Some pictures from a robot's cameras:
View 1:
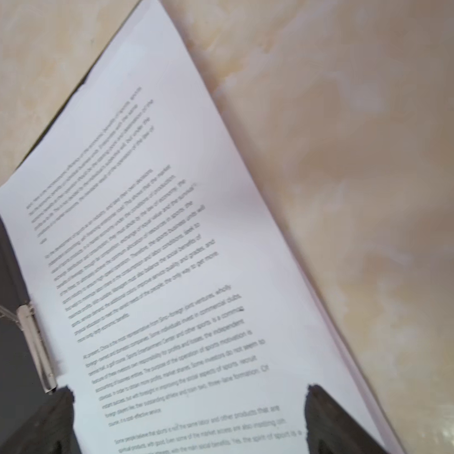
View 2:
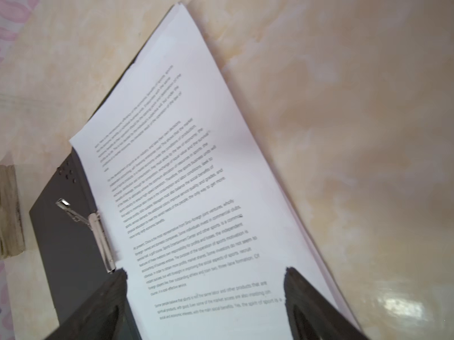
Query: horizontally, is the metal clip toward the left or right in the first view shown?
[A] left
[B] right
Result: A
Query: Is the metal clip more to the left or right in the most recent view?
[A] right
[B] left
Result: B
